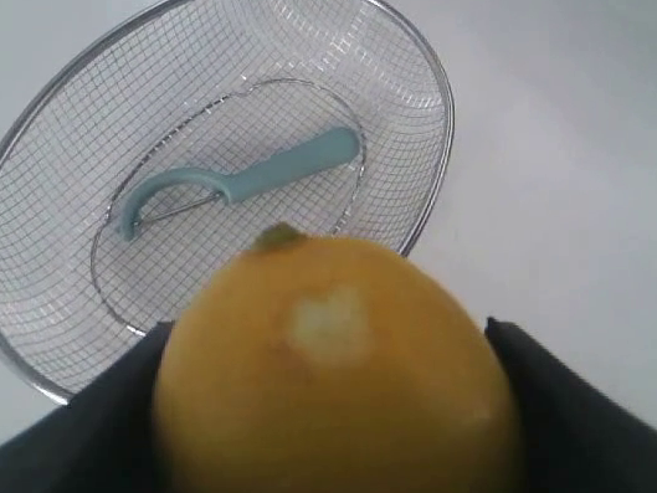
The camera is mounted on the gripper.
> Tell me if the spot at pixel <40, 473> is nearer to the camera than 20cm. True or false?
true
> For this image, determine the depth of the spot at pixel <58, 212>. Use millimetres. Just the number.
367
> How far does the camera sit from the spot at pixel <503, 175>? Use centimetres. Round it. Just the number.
44
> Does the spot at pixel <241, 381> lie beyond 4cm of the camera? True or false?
true
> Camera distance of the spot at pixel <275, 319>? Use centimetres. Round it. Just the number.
9
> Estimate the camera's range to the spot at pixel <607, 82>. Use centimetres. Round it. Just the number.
50
